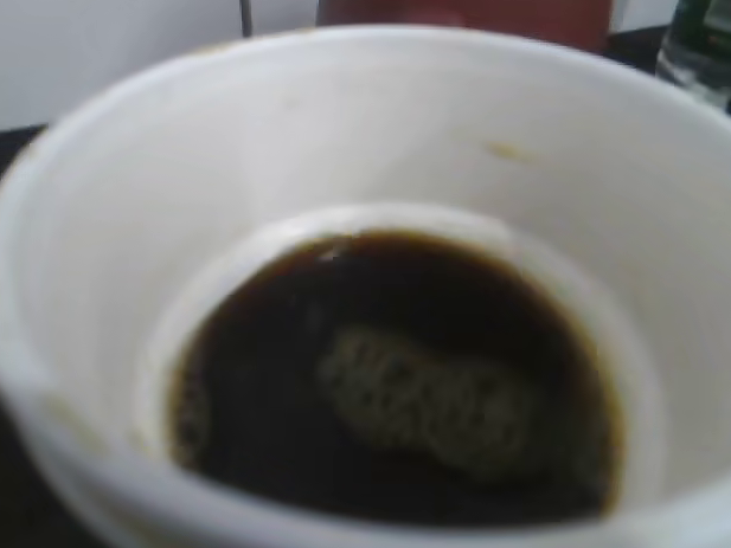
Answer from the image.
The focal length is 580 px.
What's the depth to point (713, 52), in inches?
around 9.7 inches

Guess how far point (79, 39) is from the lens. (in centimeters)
around 22.1 centimeters

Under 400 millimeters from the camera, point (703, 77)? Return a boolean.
true

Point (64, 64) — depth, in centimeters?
around 22.3 centimeters

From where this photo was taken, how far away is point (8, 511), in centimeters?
around 10.9 centimeters

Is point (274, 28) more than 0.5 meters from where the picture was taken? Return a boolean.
false

